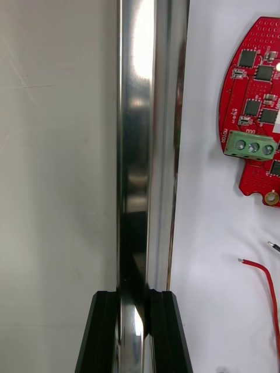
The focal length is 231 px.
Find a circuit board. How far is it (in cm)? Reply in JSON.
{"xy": [256, 117], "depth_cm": 9.6}
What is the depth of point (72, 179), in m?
0.11
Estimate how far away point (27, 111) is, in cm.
10.3
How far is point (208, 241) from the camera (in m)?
0.12
